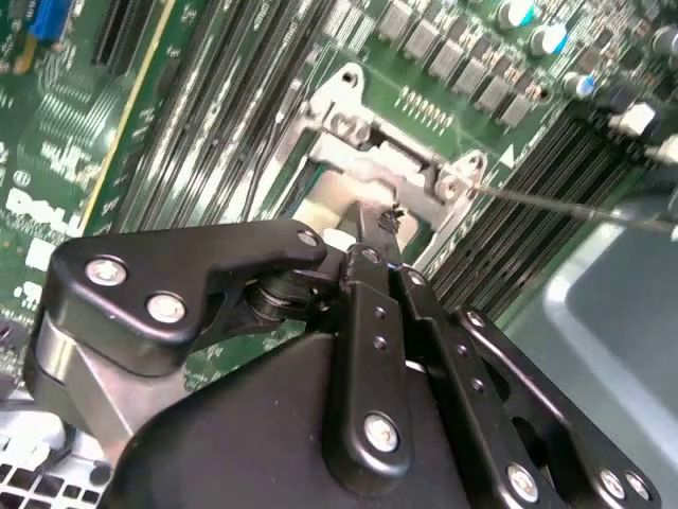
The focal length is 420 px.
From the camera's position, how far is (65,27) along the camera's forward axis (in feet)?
0.417

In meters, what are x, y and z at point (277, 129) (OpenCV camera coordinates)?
(-0.021, -0.042, 0.145)

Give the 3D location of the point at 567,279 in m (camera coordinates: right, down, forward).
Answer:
(0.100, 0.012, 0.180)

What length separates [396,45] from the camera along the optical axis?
13.6 cm

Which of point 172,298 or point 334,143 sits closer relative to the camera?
point 172,298

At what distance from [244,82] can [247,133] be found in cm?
1.6

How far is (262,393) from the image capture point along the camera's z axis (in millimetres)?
68

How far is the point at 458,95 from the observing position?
145 mm

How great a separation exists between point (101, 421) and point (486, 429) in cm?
6.4

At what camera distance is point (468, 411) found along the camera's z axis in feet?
0.248

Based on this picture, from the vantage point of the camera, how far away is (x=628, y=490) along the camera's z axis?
7.9cm

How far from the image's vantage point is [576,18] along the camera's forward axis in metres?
0.137

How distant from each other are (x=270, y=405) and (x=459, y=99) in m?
0.123

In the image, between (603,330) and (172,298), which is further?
(603,330)

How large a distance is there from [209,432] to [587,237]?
175mm

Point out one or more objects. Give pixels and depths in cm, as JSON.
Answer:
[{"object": "lever", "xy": [583, 207], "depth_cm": 16.9}, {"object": "cover", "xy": [392, 163], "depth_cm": 14.9}]

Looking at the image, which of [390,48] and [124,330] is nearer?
[124,330]

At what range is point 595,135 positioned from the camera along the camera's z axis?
0.151m
